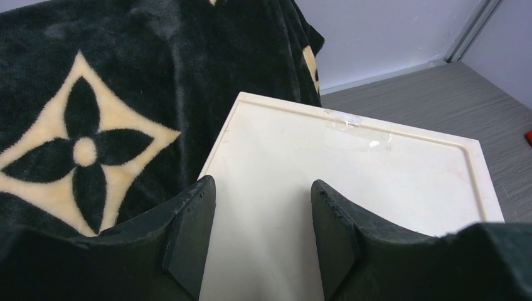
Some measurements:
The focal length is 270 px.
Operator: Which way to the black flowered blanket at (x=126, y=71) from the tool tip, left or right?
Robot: Left.
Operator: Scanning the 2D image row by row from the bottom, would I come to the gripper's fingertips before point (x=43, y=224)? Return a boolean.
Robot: False.
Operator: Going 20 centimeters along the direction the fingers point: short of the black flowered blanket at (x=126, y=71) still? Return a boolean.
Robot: False
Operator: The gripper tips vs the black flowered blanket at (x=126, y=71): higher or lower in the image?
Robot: Lower.
